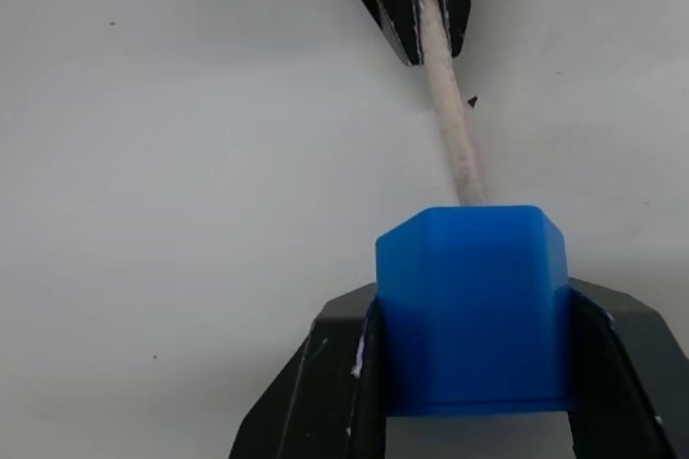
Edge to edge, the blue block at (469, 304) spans 1.1 inches.
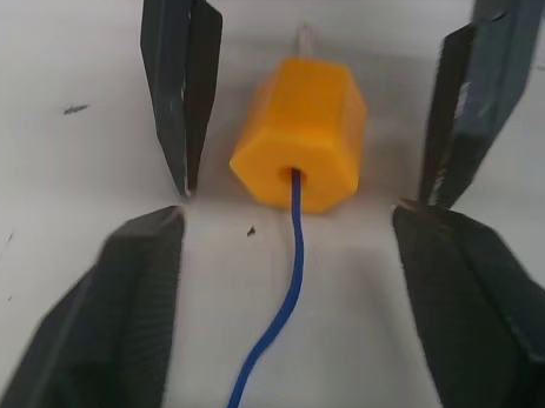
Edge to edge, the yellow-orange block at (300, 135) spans 1.1 inches.
